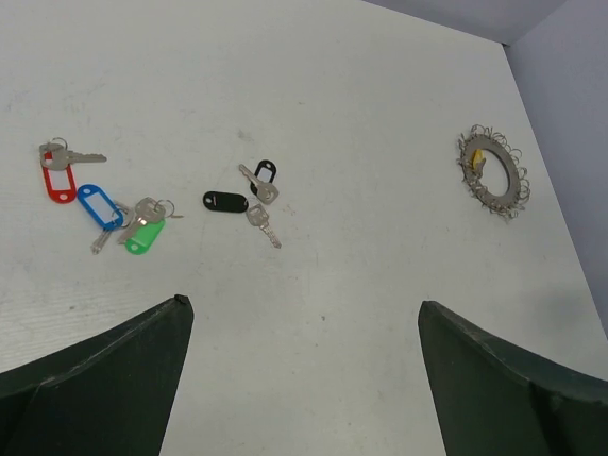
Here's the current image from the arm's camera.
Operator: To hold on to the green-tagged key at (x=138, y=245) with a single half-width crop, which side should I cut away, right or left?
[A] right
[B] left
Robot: [A] right
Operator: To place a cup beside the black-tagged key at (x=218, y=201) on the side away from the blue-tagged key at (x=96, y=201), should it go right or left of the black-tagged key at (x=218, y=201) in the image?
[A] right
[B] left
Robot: [A] right
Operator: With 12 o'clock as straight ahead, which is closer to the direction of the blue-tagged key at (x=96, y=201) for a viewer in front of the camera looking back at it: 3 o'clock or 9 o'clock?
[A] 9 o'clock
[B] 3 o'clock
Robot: [B] 3 o'clock
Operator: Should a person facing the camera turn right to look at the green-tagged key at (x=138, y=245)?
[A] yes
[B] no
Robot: [A] yes
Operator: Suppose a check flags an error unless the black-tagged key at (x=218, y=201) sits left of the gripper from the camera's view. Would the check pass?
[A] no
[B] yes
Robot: [B] yes
